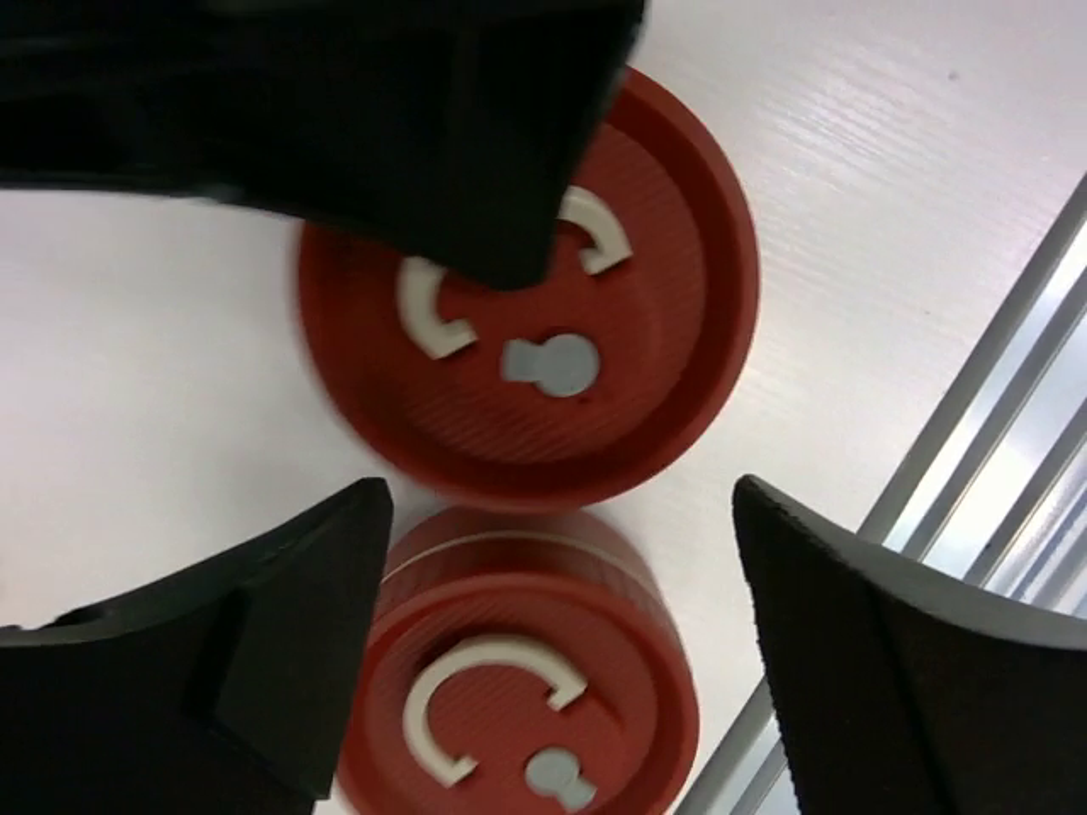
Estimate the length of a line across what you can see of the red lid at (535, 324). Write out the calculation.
True size ≈ 11.0 cm
Edges: (343, 415), (751, 223)
Apparent size = √((751 − 343)² + (415 − 223)²) = 451 px
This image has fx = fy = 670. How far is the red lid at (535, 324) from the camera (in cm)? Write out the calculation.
Distance = focal length × true size ÷ apparent size = 670 × 11.0 ÷ 451 = 16.3 cm
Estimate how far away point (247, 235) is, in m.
0.22
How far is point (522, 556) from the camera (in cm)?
19.4
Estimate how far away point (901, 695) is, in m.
0.08
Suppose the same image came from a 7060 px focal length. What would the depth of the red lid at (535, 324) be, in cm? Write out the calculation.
Distance = focal length × true size ÷ apparent size = 7060 × 11.0 ÷ 451 = 172.2 cm
